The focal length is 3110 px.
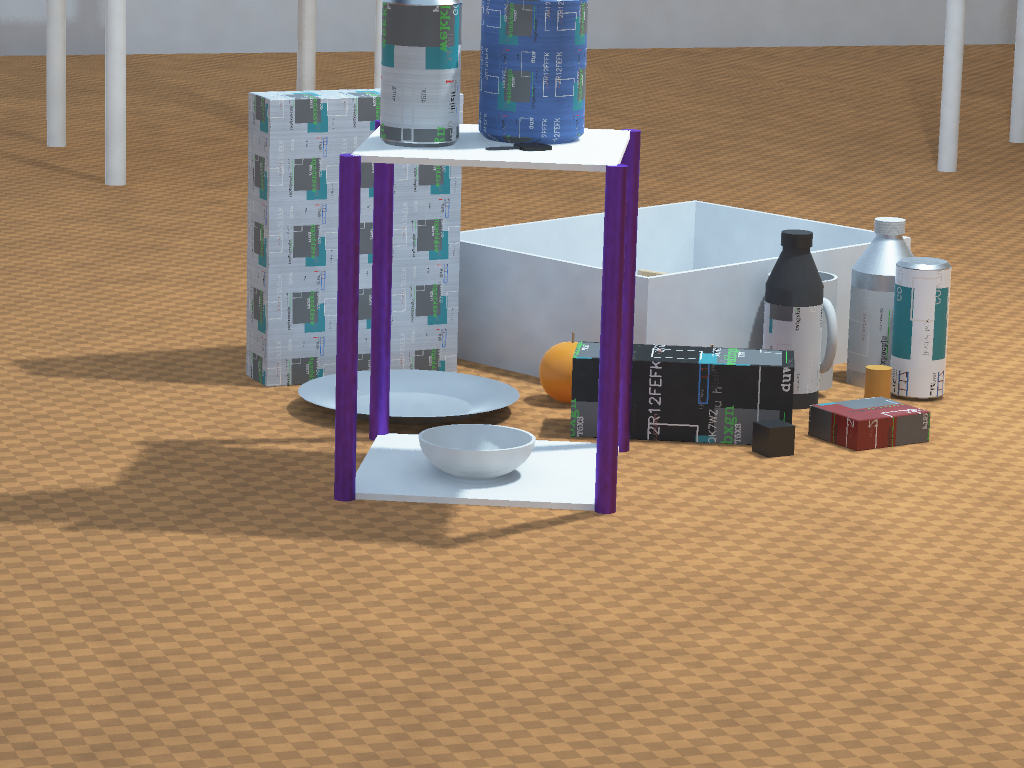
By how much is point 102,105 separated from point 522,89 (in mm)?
2548

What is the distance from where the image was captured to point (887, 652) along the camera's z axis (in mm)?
2194

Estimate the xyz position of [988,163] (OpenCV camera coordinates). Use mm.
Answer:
(713, -330, 4660)

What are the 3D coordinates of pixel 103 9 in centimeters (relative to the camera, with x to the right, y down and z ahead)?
(-75.5, -69.2, 575.4)

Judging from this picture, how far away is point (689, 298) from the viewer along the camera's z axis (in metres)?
3.00

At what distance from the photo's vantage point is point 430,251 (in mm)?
3036

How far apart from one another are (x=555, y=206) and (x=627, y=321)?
1.41 meters

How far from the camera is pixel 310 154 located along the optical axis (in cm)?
296.1

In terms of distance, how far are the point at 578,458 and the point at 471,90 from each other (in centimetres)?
272.7

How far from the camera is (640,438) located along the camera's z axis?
9.239 ft

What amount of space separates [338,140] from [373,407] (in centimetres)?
32.0

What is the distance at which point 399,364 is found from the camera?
3.05 m

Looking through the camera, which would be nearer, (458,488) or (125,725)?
(125,725)

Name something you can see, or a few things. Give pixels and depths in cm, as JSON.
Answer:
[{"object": "bowl", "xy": [476, 449], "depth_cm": 268.9}, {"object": "can", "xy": [420, 72], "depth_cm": 255.5}]

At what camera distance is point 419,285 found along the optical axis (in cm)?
303.8

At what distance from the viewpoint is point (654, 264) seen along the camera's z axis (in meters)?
3.39

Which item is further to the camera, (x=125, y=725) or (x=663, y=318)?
(x=663, y=318)
